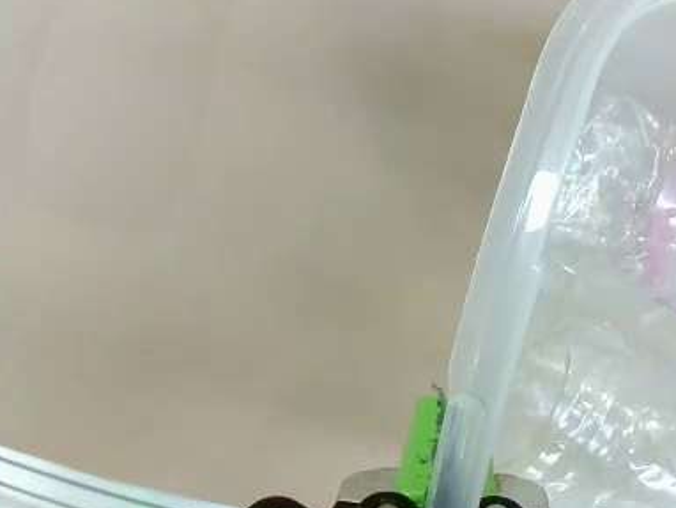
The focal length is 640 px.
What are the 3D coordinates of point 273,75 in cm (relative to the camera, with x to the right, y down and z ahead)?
(-3.3, -8.8, 31.0)

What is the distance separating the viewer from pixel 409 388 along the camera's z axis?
34.2 centimetres

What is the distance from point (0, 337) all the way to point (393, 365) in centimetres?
23.6

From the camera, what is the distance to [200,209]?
1.072 feet

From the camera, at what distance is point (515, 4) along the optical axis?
0.29m

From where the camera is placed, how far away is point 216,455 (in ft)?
1.18

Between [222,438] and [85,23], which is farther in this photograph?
[222,438]

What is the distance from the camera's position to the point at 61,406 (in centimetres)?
35.9

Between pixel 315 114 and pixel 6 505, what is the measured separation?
1.664 feet

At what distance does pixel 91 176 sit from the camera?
1.070ft

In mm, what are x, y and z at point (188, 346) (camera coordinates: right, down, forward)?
(-83, 50, 344)

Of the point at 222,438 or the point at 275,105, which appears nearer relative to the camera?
the point at 275,105

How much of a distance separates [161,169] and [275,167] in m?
0.06

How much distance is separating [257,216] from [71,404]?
0.16 m

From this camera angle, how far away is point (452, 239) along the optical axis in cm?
32.3

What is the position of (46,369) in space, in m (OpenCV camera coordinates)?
(-0.175, 0.066, 0.354)

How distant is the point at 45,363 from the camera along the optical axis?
35.3 centimetres

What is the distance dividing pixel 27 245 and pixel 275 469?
0.19 m

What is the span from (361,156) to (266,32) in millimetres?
79

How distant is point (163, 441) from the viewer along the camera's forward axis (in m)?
0.36

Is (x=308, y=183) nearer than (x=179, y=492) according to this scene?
Yes
